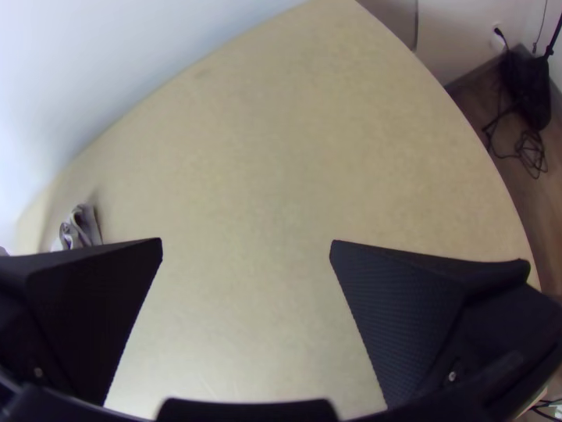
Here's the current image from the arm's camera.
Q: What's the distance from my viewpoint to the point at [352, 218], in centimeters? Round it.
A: Approximately 30 centimeters.
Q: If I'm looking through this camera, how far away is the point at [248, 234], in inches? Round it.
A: Estimated at 13 inches.
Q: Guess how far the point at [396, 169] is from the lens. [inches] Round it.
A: Somewhere near 12 inches.
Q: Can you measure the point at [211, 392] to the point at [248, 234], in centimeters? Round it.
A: They're about 23 centimeters apart.
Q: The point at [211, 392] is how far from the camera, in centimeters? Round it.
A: Looks like 30 centimeters.
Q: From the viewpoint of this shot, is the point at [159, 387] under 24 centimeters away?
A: No
